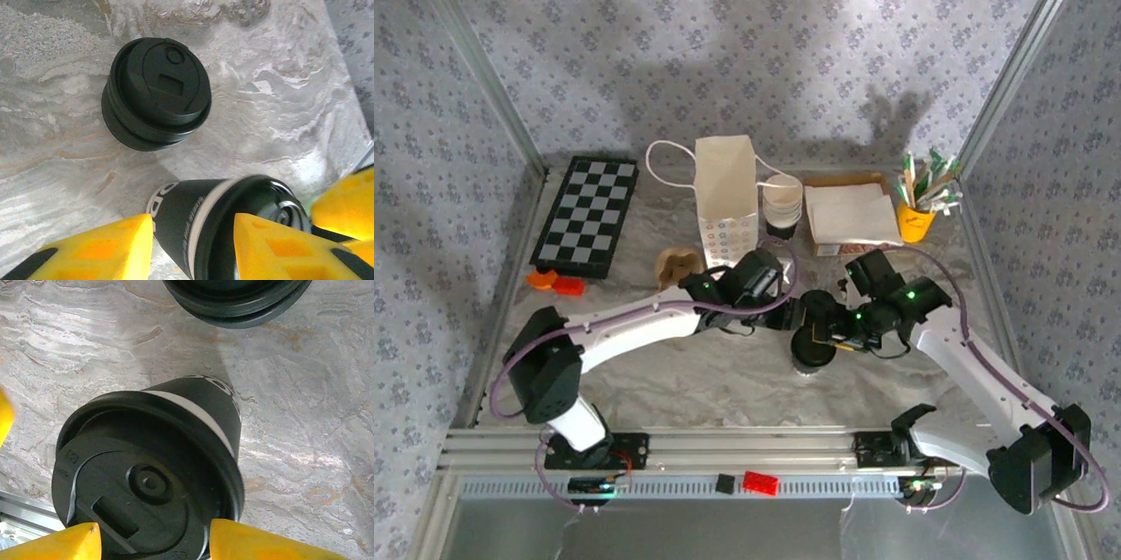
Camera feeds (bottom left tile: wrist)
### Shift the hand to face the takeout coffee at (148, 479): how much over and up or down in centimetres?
left 0.3, up 1.1

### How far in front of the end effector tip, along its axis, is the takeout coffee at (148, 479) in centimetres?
1.7

